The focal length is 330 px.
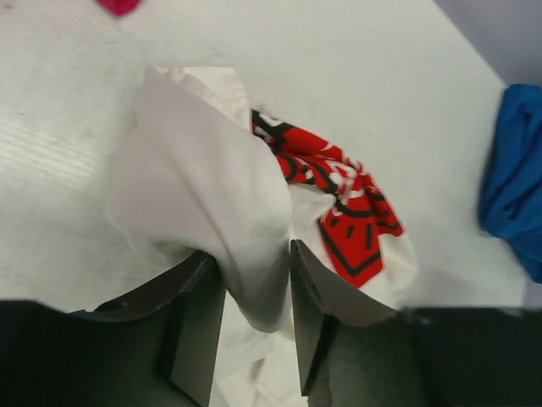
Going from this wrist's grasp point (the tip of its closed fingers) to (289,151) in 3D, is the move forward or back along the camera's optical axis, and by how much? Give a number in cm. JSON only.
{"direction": "forward", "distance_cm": 12.4}

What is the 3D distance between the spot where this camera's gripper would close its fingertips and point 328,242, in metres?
0.176

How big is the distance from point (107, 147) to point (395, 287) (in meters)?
0.298

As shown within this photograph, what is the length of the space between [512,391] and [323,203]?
271 mm

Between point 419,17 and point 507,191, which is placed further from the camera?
point 507,191

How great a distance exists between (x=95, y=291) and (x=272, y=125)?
179 millimetres

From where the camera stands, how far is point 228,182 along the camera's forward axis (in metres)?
0.128

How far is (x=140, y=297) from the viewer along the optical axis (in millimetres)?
81

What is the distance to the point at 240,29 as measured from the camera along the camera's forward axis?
293 mm

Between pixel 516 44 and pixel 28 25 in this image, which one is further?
pixel 516 44

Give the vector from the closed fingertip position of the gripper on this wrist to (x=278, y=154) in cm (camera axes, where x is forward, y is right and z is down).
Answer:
(11.5, 1.2, -5.9)

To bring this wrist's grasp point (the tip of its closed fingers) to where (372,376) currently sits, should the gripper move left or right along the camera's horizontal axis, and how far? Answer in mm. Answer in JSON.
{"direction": "right", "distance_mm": 19}

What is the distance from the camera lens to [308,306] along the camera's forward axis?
83 mm

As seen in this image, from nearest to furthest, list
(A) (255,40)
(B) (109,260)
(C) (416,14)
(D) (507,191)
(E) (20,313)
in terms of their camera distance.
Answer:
(E) (20,313), (B) (109,260), (A) (255,40), (C) (416,14), (D) (507,191)

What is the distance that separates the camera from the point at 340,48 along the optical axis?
0.354 meters

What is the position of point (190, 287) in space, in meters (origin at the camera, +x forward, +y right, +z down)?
(0.089, -0.021, 0.022)

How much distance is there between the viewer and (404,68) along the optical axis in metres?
0.409

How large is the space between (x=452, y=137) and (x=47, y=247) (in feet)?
1.625

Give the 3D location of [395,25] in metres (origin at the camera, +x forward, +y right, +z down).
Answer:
(0.397, 0.153, -0.218)

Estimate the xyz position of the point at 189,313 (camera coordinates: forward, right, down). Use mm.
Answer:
(86, -21, 27)

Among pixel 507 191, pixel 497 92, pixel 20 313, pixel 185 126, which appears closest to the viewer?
pixel 20 313

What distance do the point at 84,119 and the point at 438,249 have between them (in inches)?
17.68

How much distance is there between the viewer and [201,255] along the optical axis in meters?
0.117

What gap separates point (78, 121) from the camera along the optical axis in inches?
9.11

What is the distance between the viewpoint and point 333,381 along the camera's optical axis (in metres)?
0.063

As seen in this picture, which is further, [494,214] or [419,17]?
[494,214]

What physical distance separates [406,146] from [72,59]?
363 mm
